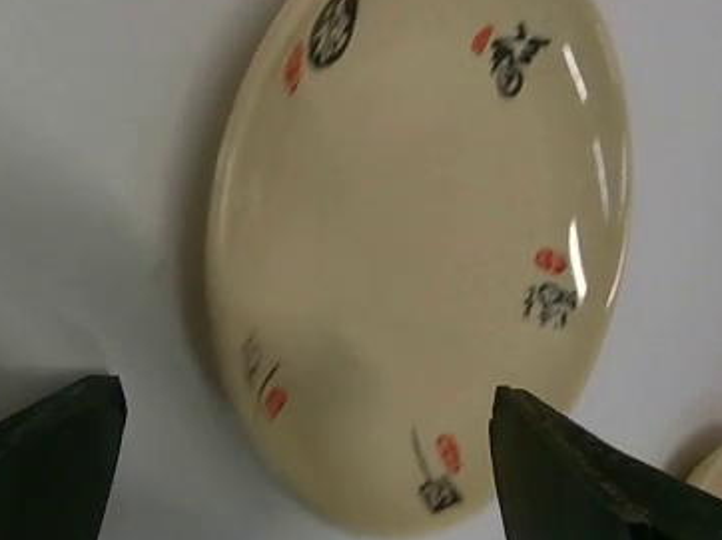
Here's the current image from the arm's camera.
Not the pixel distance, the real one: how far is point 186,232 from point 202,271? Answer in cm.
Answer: about 0.9 centimetres
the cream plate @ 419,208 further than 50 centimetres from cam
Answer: no
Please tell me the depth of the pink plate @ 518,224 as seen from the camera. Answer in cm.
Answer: not in this picture
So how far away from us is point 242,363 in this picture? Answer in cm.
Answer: about 15.5 centimetres
